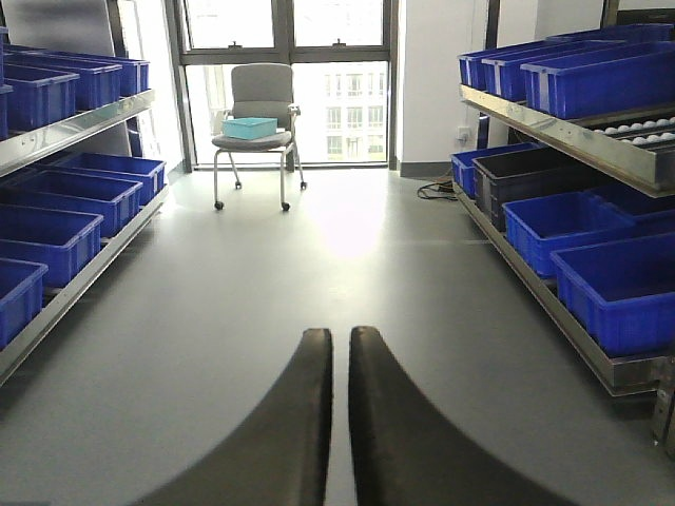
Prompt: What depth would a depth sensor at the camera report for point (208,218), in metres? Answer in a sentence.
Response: As far as I can tell, point (208,218) is 3.15 metres from the camera.

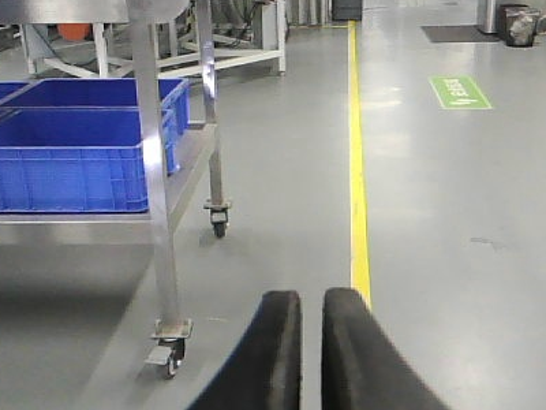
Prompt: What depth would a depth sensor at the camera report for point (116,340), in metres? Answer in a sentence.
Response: As far as I can tell, point (116,340) is 1.77 metres from the camera.

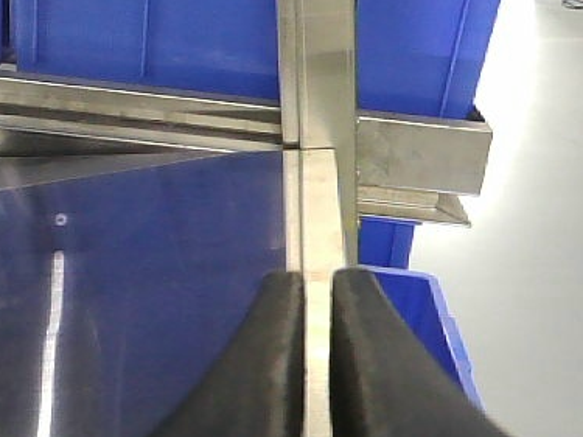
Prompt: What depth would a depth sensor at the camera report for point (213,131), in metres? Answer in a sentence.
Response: As far as I can tell, point (213,131) is 0.69 metres from the camera.

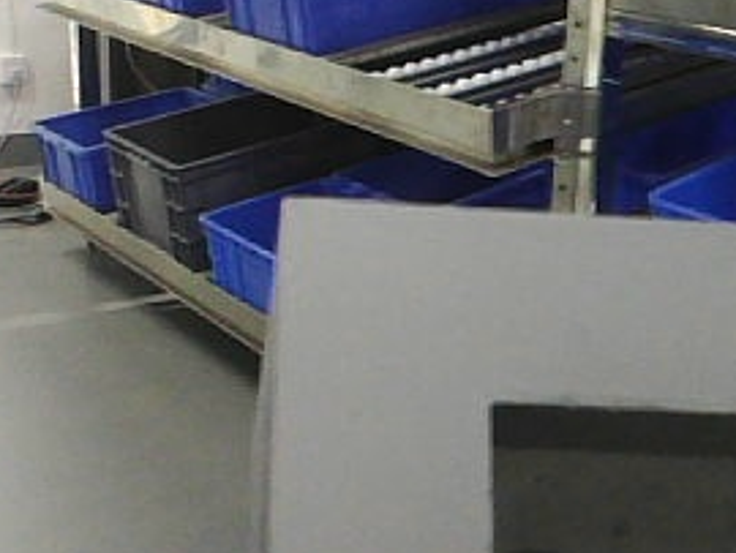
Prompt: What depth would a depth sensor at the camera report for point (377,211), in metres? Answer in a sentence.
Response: As far as I can tell, point (377,211) is 0.13 metres from the camera.

